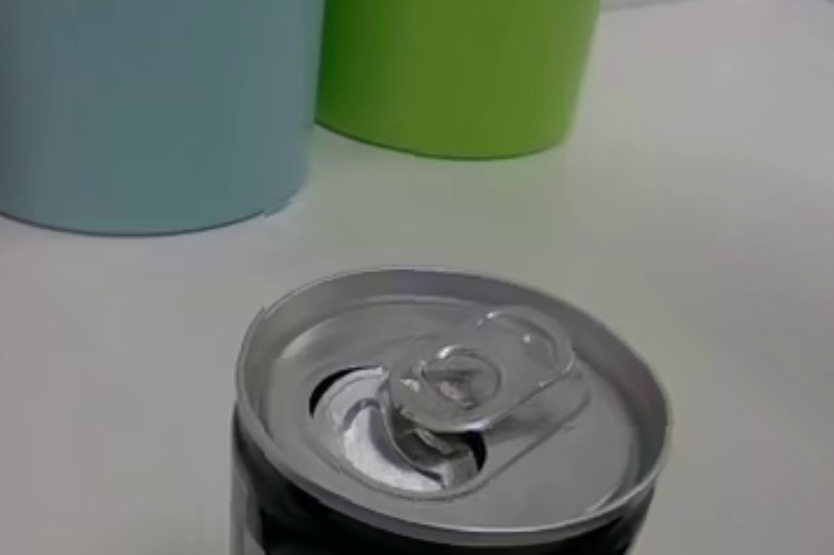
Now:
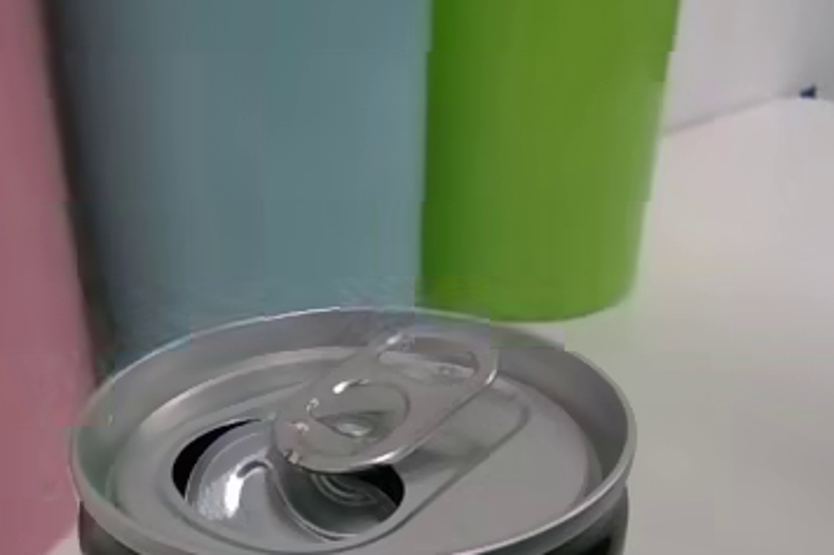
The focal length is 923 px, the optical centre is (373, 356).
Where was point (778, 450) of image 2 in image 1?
[682, 311]
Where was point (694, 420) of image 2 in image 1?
[599, 273]
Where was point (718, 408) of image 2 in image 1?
[627, 265]
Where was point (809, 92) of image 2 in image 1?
out of view
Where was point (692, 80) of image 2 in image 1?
out of view
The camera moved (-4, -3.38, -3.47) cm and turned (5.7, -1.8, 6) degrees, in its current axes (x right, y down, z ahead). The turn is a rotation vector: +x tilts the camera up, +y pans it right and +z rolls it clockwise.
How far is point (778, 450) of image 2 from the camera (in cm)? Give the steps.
Match in image 1: (682, 311)
Lens distortion: small
Without the rotation = (682, 311) rotated by (-5.7, 1.8, -6) degrees = (712, 369)
Parallax in y = 369 - 450 = -81 px
Pixels from centre = 369 - 356 = 13 px
Depth = (focal length × move down - pixels from centre × move ahead) / parallax = (923 × (-3.38) - 13 × (-3.47)) / (-81) = (-3119.74 - (-45.11)) / (-81) = -3074.63 / (-81) = 38.0 cm
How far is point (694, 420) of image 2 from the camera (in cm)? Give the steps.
Match in image 1: (599, 273)
Lens distortion: small
Without the rotation = (599, 273) rotated by (-5.7, 1.8, -6) degrees = (624, 340)
Parallax in y = 340 - 420 = -80 px
Pixels from centre = 340 - 356 = -16 px
Depth = (focal length × move down - pixels from centre × move ahead) / parallax = (923 × (-3.38) - (-16) × (-3.47)) / (-80) = (-3119.74 - 55.52) / (-80) = -3175.26 / (-80) = 39.7 cm
